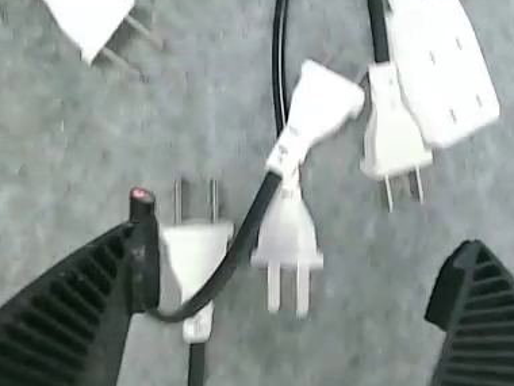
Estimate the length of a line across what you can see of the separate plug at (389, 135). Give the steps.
Real size ≈ 2.4 cm
Endpoints: (364, 147), (416, 124)
Apparent size = sqrt((416 - 364)^2 + (147 - 124)^2) = 57 px
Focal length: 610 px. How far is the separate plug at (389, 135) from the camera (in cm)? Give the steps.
Depth = focal length * real size / apparent size = 610 * 2.4 / 57 = 25.7 cm
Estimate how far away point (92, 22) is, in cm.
21.3
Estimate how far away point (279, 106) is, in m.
0.238
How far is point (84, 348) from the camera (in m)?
0.093
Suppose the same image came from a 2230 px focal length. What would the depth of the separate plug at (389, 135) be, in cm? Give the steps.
Depth = focal length * real size / apparent size = 2230 * 2.4 / 57 = 93.9 cm
